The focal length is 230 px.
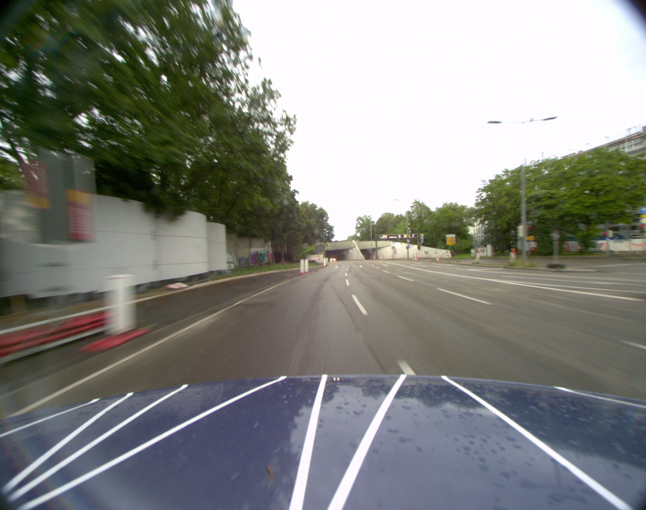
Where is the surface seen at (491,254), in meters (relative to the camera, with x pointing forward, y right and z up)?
(43.12, 31.43, 0.09)

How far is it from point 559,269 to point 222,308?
19756 mm

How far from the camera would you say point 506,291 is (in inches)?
346

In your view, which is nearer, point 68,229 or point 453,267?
point 68,229

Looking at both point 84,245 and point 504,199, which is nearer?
point 84,245

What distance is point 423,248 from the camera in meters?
63.3

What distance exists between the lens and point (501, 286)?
985cm

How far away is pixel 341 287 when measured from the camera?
11.9 m

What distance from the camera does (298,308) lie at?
7469mm

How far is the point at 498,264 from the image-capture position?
2184cm

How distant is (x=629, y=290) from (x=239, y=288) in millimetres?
15786

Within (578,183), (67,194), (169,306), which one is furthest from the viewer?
(578,183)

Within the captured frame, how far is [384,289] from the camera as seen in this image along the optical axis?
409 inches

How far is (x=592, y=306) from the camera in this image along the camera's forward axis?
19.8 feet

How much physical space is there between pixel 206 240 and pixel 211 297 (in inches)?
259

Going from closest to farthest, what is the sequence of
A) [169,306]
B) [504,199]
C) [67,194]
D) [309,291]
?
1. [67,194]
2. [169,306]
3. [309,291]
4. [504,199]

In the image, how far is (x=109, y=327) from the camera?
441 cm

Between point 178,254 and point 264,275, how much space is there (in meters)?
7.87

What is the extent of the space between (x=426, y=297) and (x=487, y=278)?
21.9 feet

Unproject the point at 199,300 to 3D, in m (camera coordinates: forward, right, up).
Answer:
(9.18, -4.86, -1.81)

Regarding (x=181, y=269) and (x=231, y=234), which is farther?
(x=231, y=234)

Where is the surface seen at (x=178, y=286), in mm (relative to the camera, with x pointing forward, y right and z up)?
(11787, -7273, -1609)

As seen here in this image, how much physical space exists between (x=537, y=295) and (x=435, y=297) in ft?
10.4
